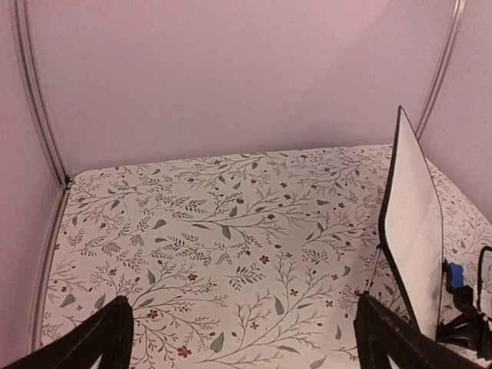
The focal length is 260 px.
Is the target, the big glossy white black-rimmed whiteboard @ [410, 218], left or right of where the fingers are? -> Right
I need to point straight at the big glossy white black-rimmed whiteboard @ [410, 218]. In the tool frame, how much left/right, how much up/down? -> Right by 216 mm, then down by 82 mm
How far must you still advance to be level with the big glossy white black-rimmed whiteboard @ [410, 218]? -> 180 mm
